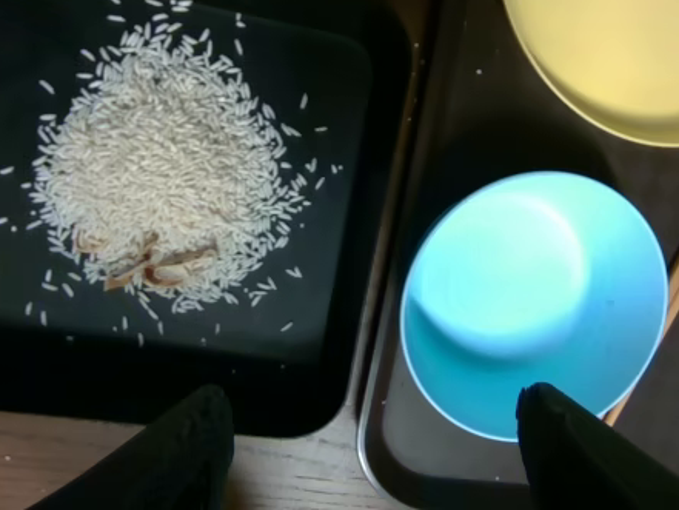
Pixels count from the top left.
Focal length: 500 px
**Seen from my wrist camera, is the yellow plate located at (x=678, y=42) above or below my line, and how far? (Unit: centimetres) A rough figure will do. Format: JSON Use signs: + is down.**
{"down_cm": -5}

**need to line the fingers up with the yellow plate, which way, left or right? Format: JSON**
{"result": "right"}

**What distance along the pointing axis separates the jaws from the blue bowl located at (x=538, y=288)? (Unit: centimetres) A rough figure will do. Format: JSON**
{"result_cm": 15}

